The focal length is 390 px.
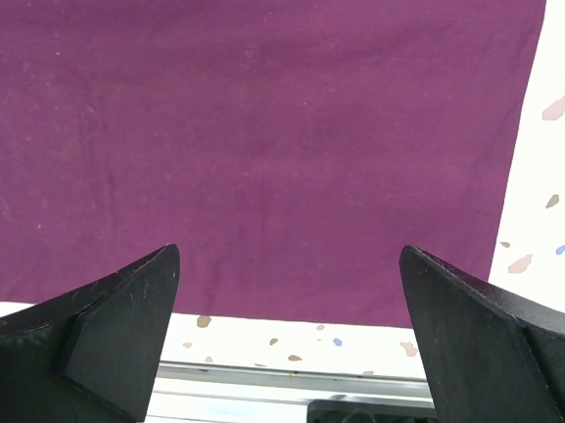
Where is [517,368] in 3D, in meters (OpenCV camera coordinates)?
(0.045, 0.030, 0.072)

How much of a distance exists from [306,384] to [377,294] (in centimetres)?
11.4

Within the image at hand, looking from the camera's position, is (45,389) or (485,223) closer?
(45,389)

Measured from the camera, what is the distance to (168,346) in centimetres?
35.4

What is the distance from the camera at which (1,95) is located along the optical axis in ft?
0.952

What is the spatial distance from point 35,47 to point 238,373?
0.310 metres

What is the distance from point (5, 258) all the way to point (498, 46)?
0.421 metres

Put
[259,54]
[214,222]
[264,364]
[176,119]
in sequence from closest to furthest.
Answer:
[259,54] < [176,119] < [214,222] < [264,364]

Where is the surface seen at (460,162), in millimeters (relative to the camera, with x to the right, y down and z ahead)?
(129, -36, 274)

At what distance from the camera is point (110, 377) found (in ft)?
0.309

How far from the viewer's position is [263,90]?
0.890 ft

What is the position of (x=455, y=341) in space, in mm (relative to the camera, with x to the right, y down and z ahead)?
(45, 34, 99)

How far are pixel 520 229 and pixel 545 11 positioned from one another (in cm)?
15.2

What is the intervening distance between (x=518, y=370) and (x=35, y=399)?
8.8cm

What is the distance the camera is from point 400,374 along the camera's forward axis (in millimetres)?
341

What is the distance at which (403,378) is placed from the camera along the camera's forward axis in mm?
342

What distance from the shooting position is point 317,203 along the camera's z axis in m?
0.294

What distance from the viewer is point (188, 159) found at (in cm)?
29.3

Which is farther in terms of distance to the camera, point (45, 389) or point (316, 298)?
point (316, 298)

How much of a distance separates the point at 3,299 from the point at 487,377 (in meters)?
0.403

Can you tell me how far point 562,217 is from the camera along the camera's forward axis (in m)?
0.282

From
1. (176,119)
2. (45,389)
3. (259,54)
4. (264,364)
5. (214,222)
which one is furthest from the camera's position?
(264,364)

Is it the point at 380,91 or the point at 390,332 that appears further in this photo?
the point at 390,332
